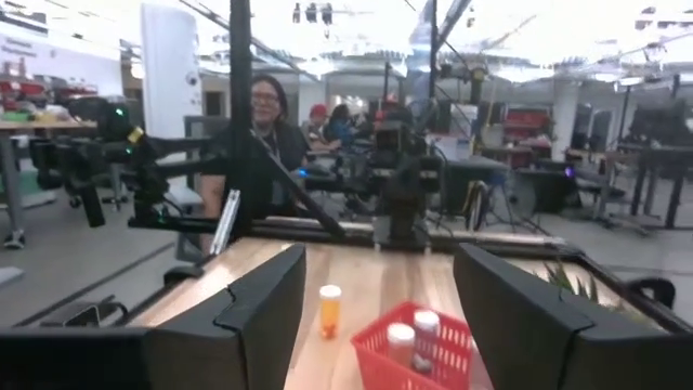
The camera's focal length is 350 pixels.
Range to the spot at (609, 107)?
[A] 9.2 metres [B] 6.0 metres [C] 4.0 metres [D] 2.6 metres
-> C
Range to the spot at (631, 81)?
[A] 1.3 metres [B] 6.7 metres [C] 2.3 metres [D] 3.9 metres
-> D
Range to the spot at (334, 33)?
[A] 6.4 metres [B] 3.8 metres
-> B
